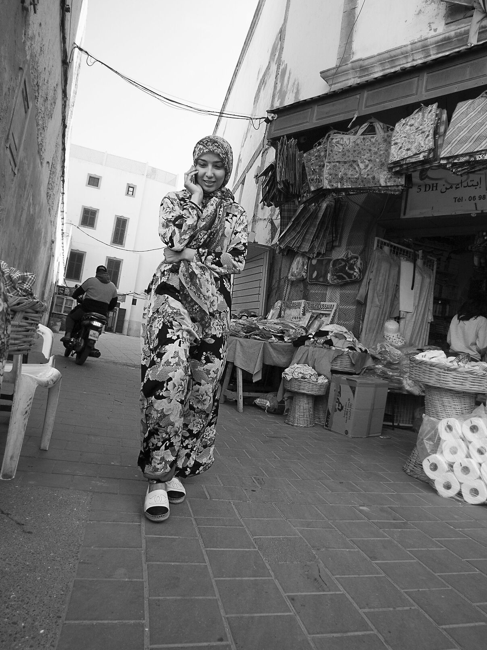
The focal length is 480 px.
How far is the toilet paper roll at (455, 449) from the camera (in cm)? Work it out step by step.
Edges: (438, 451), (468, 451)
True size ≈ 21.4 cm
Size in the image = 468 − 438 = 30 px
Distance = focal length × true size / size in the image = 480 × 21.4 / 30 = 342.4 cm
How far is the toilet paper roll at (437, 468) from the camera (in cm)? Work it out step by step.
Edges: (424, 472), (445, 459)
True size ≈ 17.7 cm
Size in the image = √((445 − 424)² + (472 − 459)²) = 25 px
Distance = focal length × true size / size in the image = 480 × 17.7 / 25 = 339.8 cm
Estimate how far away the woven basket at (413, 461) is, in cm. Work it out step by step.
Edges: (414, 446), (426, 481)
True size ≈ 29.3 cm
Size in the image = √((426 − 414)² + (481 − 446)²) = 37 px
Distance = focal length × true size / size in the image = 480 × 29.3 / 37 = 380.1 cm
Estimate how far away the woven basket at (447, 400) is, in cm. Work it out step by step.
Edges: (424, 401), (473, 409)
True size ≈ 38.2 cm
Size in the image = √((473 − 424)² + (409 − 401)²) = 50 px
Distance = focal length × true size / size in the image = 480 × 38.2 / 50 = 366.7 cm
